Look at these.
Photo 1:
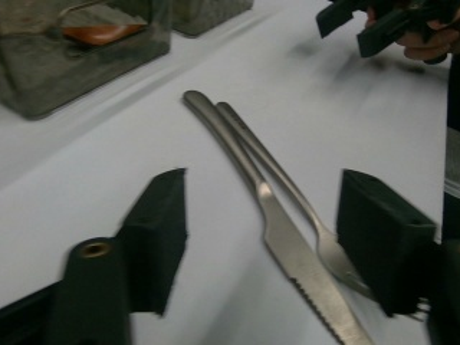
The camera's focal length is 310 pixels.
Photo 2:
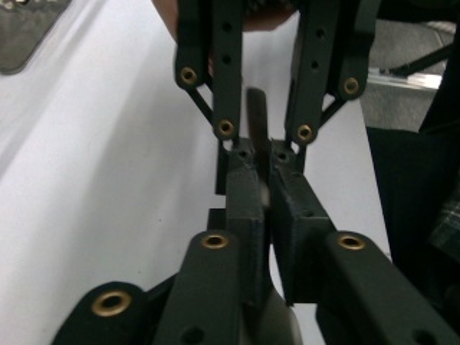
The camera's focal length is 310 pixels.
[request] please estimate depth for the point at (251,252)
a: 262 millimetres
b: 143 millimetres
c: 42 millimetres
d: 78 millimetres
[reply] d: 78 millimetres
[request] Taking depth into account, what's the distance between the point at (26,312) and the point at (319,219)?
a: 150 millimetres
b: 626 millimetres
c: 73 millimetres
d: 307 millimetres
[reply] a: 150 millimetres
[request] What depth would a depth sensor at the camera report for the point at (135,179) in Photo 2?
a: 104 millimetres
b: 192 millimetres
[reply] b: 192 millimetres
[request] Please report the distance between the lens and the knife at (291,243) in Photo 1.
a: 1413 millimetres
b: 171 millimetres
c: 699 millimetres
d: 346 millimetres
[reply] b: 171 millimetres
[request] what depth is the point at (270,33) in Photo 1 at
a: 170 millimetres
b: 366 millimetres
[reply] b: 366 millimetres
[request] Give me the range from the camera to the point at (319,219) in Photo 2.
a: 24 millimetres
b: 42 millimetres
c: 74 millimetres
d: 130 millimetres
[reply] c: 74 millimetres
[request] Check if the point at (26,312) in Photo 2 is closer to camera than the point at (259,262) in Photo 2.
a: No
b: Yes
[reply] a: No
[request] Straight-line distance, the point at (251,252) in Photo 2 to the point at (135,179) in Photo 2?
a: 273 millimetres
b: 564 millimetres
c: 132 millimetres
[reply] c: 132 millimetres
